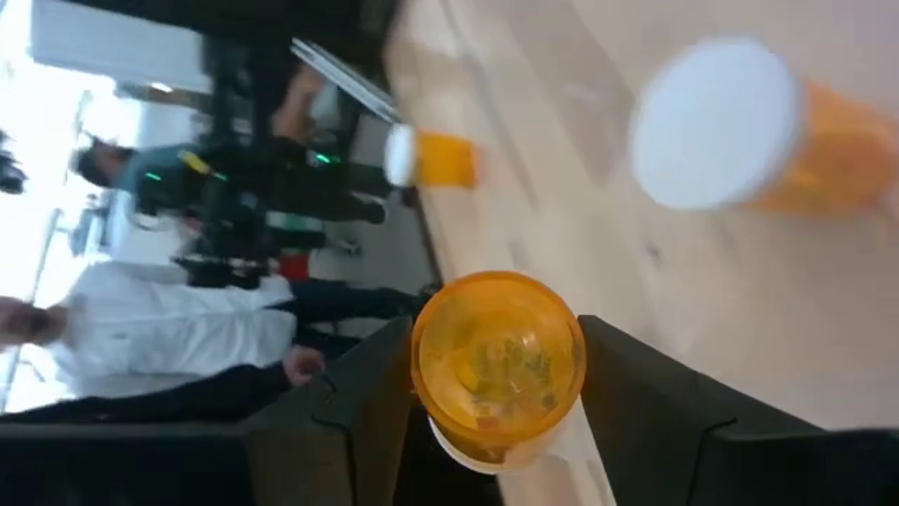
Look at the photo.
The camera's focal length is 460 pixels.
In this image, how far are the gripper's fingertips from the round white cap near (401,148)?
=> Close to 9.9 inches.
